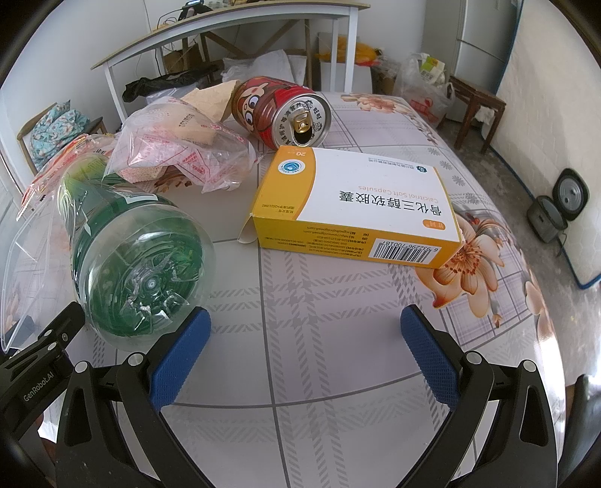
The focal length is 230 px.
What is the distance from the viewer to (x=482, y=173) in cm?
123.6

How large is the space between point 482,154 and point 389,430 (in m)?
2.182

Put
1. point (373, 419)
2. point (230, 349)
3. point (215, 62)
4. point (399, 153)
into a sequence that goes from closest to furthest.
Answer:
point (373, 419) → point (230, 349) → point (399, 153) → point (215, 62)

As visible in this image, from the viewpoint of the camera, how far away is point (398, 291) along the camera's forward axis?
0.121m

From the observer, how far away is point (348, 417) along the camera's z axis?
8.4cm

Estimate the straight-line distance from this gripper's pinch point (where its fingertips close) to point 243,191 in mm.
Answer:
104

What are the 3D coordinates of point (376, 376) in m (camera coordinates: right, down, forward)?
(0.035, 0.062, 0.095)

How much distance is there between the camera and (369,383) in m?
0.093

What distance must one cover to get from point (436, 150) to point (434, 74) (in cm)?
190.0

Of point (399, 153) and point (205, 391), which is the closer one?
point (205, 391)

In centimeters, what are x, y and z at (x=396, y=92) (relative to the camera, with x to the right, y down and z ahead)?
(72.6, -122.5, 139.3)

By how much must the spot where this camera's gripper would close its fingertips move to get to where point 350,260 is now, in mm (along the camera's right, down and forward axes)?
(26, -29, 3)

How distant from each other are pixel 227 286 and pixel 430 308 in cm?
11.7

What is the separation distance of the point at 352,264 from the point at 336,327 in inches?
1.53

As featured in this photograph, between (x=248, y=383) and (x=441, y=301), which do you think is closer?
(x=248, y=383)

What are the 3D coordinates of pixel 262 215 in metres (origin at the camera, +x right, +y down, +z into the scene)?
(-0.021, -0.017, 0.115)

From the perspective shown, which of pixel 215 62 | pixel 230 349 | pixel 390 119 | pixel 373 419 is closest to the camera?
pixel 373 419

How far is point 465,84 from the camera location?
1.164 m

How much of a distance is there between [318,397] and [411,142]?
24.9 cm

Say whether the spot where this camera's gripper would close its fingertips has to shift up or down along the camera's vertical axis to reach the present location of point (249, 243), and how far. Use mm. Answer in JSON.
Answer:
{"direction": "up", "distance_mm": 40}

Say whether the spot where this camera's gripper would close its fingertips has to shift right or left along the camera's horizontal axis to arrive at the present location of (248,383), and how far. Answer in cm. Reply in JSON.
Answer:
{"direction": "left", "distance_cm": 2.7}

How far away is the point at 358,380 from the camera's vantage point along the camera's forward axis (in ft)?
0.310

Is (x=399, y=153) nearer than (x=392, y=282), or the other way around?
(x=392, y=282)

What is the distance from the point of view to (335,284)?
0.124 meters

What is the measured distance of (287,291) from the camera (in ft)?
0.400

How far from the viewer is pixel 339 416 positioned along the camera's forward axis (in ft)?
0.277

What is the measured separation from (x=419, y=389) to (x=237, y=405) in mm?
89
